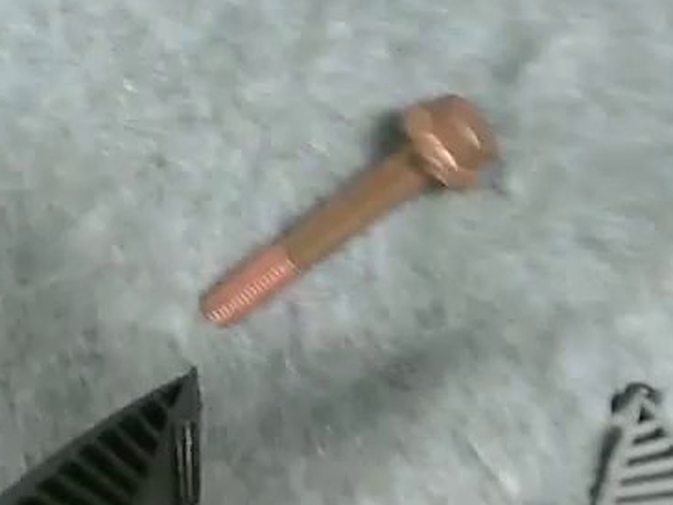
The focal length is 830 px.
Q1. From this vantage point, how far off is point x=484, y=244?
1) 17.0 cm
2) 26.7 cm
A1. 1

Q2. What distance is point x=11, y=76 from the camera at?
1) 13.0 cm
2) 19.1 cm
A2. 2

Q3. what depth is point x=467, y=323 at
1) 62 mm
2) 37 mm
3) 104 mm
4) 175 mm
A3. 4

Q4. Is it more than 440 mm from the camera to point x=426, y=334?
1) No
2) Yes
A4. 1

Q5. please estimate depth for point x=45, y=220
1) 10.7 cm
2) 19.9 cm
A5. 2

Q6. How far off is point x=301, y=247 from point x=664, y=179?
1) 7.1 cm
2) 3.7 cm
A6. 1

